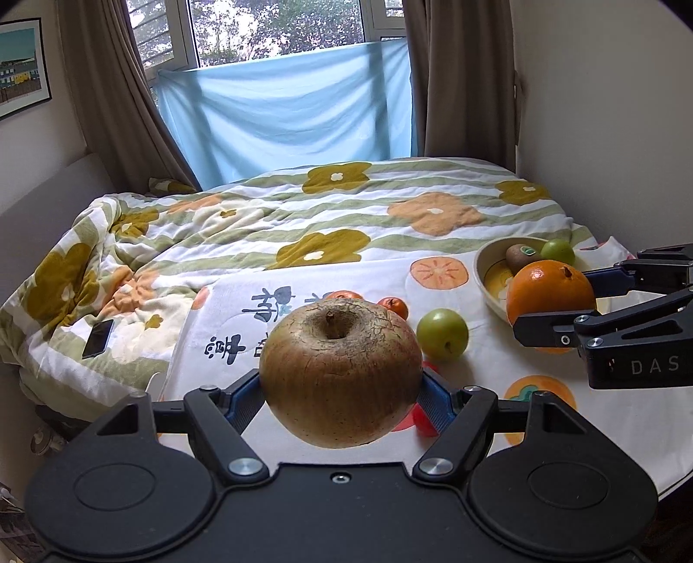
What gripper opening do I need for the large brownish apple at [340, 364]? Around 2.5 inches, I'd say.
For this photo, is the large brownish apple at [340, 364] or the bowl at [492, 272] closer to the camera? That would be the large brownish apple.
